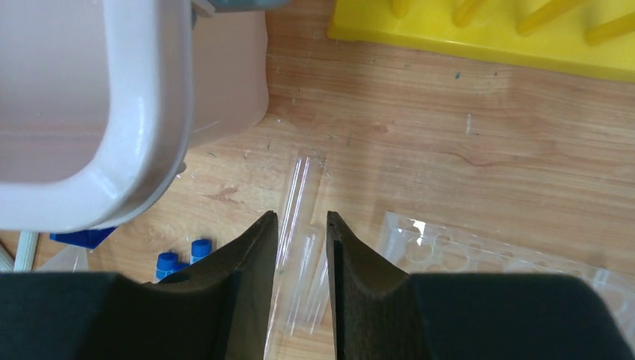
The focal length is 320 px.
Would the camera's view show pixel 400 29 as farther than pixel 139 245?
No

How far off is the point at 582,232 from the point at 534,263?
32mm

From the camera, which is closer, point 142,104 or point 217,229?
point 142,104

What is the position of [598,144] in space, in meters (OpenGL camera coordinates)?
(0.158, 0.019, -0.177)

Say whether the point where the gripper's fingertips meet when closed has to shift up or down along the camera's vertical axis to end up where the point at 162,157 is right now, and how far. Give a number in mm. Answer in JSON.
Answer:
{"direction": "up", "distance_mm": 24}

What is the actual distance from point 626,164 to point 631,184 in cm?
1.2

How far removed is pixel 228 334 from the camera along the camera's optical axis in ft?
0.215

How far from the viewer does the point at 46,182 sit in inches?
2.96

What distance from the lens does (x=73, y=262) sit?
0.237m

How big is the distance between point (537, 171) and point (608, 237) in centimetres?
5.5

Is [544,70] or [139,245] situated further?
[139,245]

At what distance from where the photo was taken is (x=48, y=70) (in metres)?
0.224

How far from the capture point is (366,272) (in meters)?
0.079

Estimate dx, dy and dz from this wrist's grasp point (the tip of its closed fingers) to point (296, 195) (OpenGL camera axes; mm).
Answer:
(-6, 8, -63)

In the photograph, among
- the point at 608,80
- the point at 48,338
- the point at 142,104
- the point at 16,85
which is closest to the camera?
the point at 48,338

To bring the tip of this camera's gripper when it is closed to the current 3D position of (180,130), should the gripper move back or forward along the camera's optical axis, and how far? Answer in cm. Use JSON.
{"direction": "back", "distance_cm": 7.6}

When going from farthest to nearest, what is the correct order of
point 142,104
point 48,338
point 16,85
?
point 16,85 > point 142,104 > point 48,338

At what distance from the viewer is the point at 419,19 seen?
0.170 metres

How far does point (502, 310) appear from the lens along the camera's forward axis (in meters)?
0.031

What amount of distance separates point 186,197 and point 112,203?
0.161m

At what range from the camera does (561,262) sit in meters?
0.188

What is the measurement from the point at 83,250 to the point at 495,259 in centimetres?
28.6

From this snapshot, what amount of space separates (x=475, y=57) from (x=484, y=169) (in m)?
0.064

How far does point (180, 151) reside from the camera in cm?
7.6

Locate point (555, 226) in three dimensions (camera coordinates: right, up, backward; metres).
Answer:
(0.142, -0.029, -0.187)

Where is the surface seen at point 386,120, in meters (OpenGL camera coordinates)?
(0.043, 0.035, -0.195)

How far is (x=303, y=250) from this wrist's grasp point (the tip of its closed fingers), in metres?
0.073
